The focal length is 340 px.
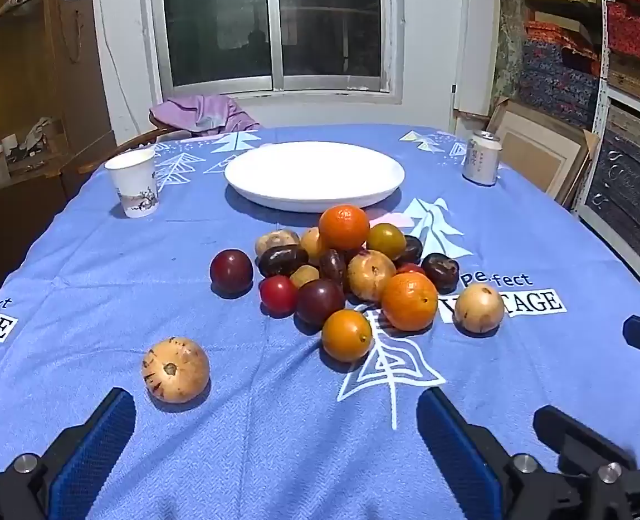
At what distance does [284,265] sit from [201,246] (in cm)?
12.5

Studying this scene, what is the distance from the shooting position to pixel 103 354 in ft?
0.776

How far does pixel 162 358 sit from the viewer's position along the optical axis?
0.662ft

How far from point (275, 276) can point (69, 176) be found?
110.1 centimetres

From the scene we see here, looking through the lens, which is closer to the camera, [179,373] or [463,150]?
[179,373]

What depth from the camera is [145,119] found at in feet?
4.505

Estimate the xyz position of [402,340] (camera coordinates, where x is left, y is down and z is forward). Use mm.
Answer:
(-67, 63, 265)

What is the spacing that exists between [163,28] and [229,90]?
0.480 meters

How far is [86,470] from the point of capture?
5.9 centimetres

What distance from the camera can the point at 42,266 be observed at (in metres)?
0.317

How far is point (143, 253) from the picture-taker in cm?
35.8

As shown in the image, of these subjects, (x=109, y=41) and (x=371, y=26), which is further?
(x=371, y=26)

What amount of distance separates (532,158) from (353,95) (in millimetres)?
871

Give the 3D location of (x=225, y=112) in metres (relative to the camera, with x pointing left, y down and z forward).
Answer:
(0.336, -0.565, 1.177)

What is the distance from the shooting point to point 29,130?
1.118 m

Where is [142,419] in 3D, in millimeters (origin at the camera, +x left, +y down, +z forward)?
(121, 109, 195)

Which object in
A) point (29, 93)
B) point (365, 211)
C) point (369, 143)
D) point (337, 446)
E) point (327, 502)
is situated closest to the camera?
point (327, 502)

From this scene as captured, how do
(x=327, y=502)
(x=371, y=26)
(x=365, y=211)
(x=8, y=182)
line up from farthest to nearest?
(x=371, y=26) → (x=8, y=182) → (x=365, y=211) → (x=327, y=502)

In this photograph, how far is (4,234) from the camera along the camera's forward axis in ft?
3.020

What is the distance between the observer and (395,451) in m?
0.185

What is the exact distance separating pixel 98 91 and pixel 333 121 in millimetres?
1109

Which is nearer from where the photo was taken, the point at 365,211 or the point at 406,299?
the point at 406,299

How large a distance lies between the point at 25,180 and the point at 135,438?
120.4 centimetres
